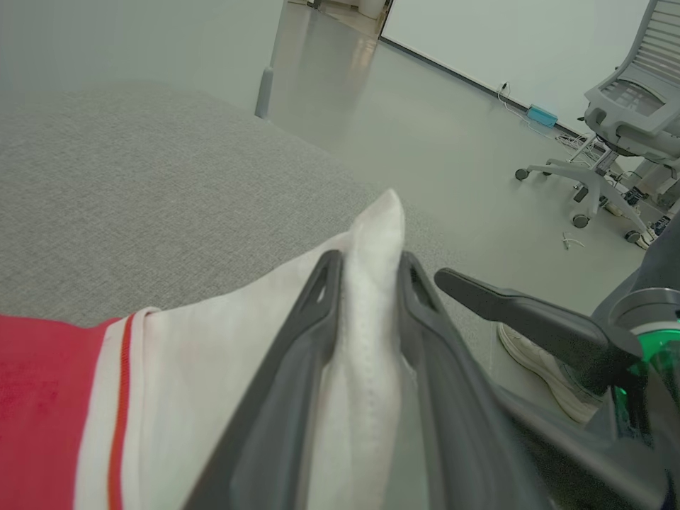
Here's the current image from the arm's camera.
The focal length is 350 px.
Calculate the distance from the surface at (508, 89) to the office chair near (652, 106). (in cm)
About 200 cm apart.
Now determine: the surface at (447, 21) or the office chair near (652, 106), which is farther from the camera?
Probably the surface at (447, 21).
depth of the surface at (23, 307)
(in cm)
Depth: 16 cm.
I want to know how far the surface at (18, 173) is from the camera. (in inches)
Maybe 9 in.
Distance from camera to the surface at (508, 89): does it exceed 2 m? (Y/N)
Y.
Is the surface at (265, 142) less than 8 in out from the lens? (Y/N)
N.
